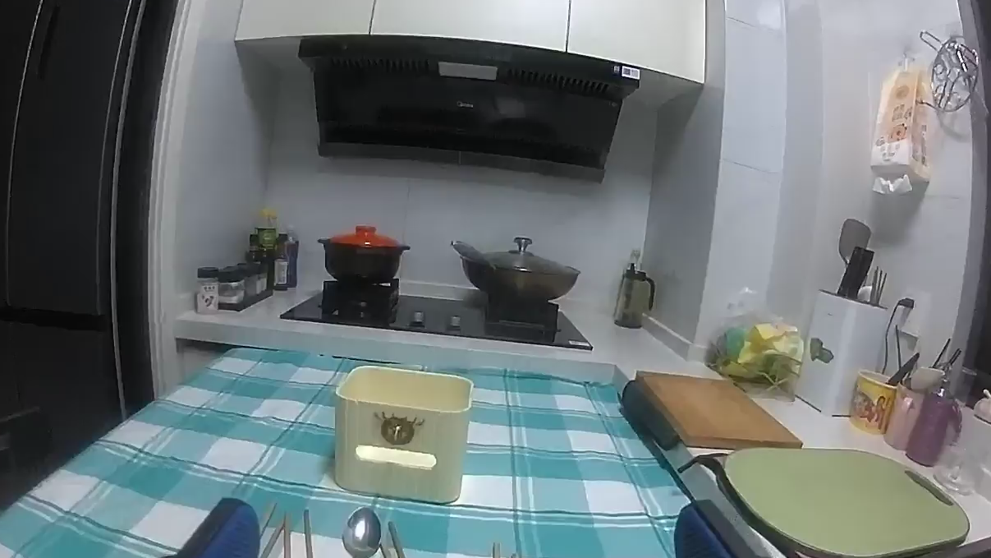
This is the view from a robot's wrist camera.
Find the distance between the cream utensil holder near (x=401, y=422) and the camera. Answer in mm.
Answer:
567
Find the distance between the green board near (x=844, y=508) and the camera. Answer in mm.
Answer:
474
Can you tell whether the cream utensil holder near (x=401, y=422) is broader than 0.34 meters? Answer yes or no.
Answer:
No
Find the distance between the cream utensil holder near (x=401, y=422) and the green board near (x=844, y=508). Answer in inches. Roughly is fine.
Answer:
22
